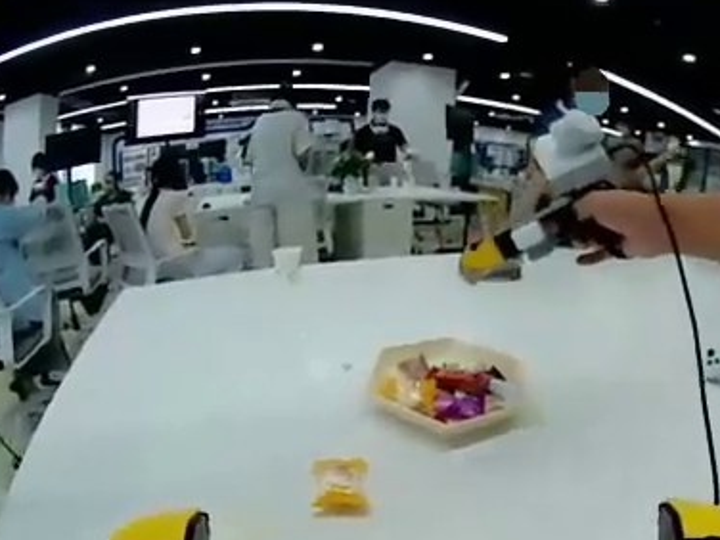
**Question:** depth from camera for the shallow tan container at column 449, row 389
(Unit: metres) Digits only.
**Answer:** 0.487

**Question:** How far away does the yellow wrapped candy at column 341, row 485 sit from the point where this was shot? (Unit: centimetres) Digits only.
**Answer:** 33.5

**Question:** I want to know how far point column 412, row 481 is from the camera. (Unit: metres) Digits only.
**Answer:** 0.360

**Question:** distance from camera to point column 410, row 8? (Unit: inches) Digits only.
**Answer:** 144.1

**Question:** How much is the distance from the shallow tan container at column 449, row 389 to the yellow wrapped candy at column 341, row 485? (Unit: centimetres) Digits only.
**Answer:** 20.7

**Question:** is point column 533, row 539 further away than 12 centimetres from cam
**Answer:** yep

